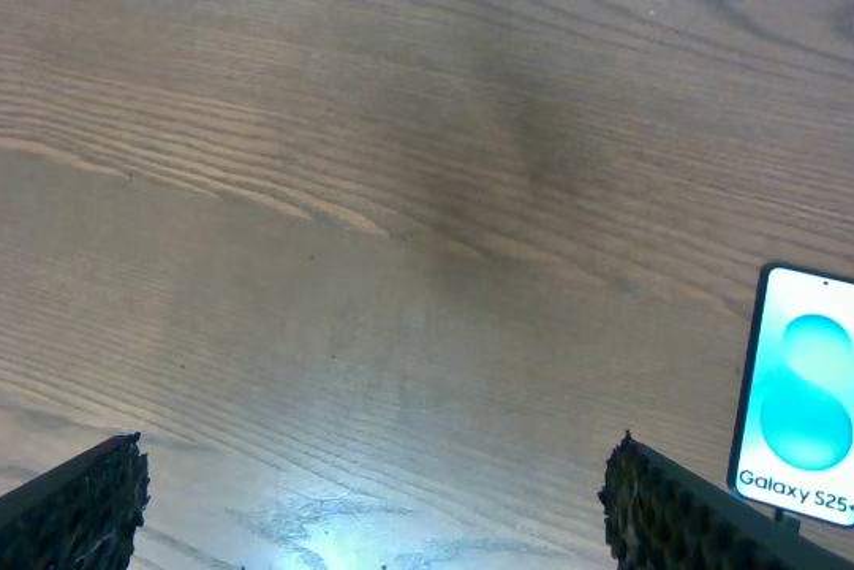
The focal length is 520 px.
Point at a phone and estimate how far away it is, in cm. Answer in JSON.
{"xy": [805, 410], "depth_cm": 33.0}
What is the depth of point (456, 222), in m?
0.38
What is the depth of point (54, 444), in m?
0.37
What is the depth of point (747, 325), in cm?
35.1
